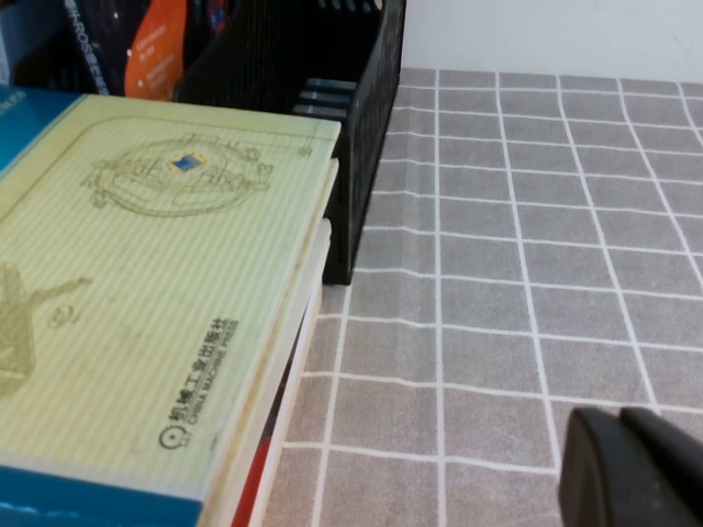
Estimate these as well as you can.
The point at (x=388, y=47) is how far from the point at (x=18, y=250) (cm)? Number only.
28.3

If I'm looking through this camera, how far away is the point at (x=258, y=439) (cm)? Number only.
22.8

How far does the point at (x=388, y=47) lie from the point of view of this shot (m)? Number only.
0.426

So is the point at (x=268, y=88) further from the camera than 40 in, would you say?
nope

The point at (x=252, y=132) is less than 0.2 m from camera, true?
nope

